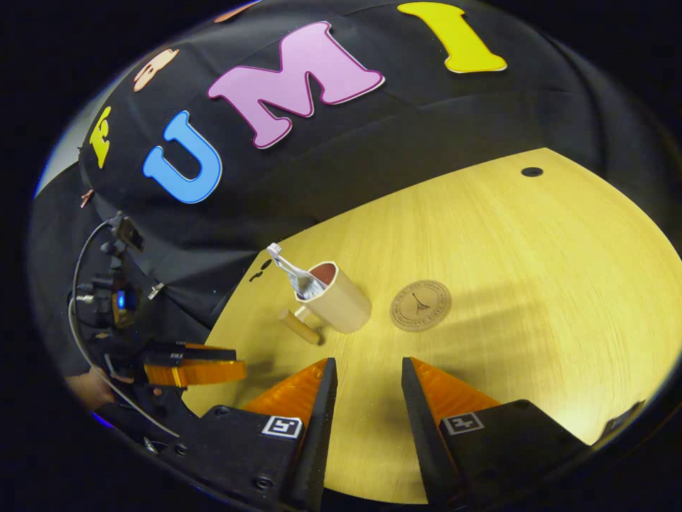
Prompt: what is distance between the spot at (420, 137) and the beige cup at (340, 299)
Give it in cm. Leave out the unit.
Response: 48.0

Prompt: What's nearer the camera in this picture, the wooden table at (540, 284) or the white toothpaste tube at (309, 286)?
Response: wooden table

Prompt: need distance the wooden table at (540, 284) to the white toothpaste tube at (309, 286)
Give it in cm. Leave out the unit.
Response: 31.5

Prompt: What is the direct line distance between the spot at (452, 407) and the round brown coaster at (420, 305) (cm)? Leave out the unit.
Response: 23.7

